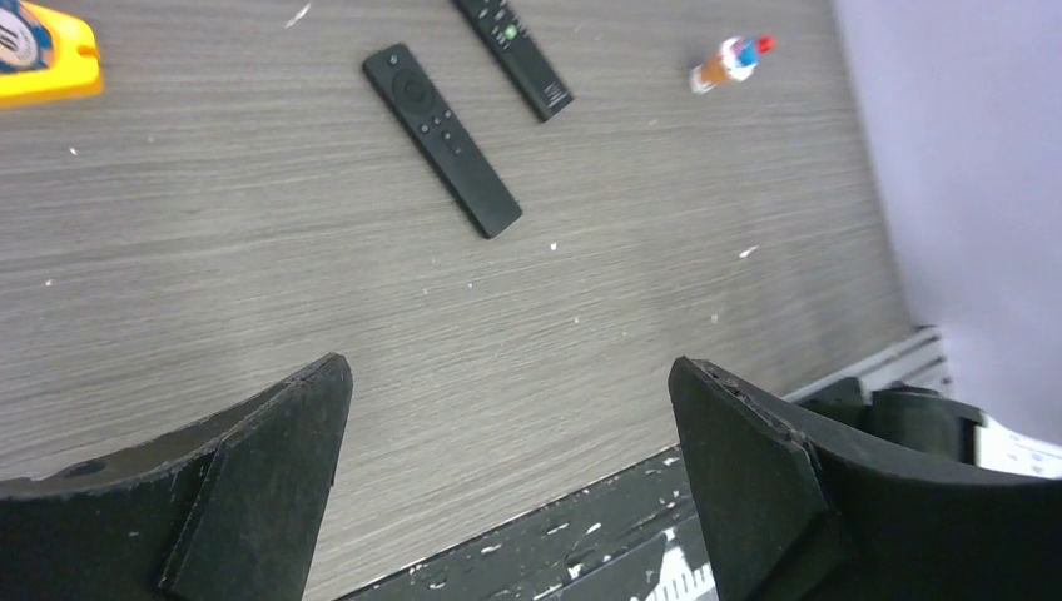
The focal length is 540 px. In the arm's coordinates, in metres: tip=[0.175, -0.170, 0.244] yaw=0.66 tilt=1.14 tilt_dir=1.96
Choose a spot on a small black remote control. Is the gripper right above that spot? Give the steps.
Small black remote control: at (506, 46)
Spot straight below the gripper: (344, 393)
Offset right in the picture ≈ 0.099 m
Offset up in the picture ≈ 0.268 m
Picture right, in the arm's axes = (cos(yaw), sin(yaw)) = (cos(0.66), sin(0.66)) = (0.790, 0.613)
Picture up, in the arm's axes = (-sin(yaw), cos(yaw)) = (-0.613, 0.790)
Move = offset right × picture right + offset up × picture up = 0.099 × (0.790, 0.613) + 0.268 × (-0.613, 0.790) = (-0.086, 0.272) m
New position = tip + move = (0.175, -0.170) + (-0.086, 0.272) = (0.089, 0.102) m
Length of the move = √((-0.086)² + 0.272²) = 0.285 m
Lined up (within 0.02 m)? 0.285 ≥ 0.02, so no
